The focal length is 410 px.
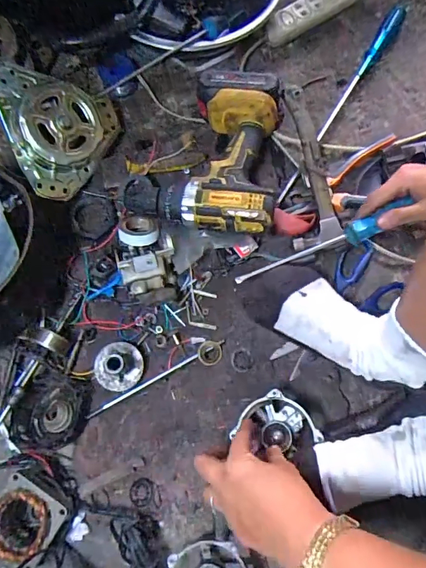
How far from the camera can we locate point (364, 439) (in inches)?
16.65

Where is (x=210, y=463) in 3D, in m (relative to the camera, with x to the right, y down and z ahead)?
(-0.003, 0.173, 0.400)

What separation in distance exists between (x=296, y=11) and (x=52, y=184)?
463 mm

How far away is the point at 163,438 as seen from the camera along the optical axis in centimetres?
49.3

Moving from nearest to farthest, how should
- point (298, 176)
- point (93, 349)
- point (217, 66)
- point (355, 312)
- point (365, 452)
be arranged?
point (365, 452), point (355, 312), point (93, 349), point (298, 176), point (217, 66)

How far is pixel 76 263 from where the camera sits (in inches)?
21.31

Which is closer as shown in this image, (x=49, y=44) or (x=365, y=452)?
(x=365, y=452)

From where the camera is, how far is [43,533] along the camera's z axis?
1.400 feet

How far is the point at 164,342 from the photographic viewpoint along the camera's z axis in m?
0.526

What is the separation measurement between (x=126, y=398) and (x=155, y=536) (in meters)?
0.156

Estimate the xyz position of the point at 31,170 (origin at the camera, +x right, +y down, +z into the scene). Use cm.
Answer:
(-23.6, -14.8, 52.9)

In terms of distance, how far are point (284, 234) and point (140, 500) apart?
369mm

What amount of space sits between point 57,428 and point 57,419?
0.40 inches

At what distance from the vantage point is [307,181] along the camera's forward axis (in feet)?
1.924

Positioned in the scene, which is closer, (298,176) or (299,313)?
(299,313)

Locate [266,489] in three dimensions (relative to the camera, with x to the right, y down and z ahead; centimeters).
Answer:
(4.4, 17.1, 34.5)

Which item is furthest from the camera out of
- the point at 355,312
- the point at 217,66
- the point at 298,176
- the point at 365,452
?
the point at 217,66

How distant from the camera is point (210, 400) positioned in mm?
509

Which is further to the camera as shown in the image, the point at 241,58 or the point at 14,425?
the point at 241,58

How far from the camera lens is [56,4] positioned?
0.587 meters

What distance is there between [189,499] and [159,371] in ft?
0.494

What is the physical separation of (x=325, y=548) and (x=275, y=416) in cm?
18.4

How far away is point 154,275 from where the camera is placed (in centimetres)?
51.0
